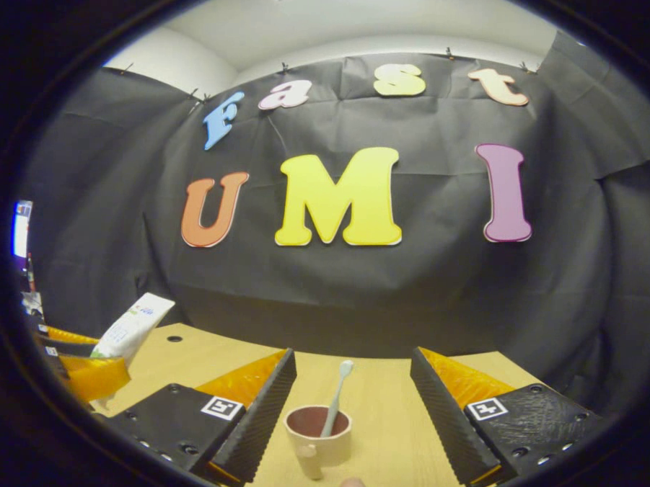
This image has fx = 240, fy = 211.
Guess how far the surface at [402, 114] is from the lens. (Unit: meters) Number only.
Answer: 0.613
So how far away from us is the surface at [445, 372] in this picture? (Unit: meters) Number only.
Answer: 0.096
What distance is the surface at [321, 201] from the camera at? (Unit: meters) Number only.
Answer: 0.646
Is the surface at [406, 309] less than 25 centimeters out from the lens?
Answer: no
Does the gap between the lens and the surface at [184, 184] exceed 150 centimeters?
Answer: no
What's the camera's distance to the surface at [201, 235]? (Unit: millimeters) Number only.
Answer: 769
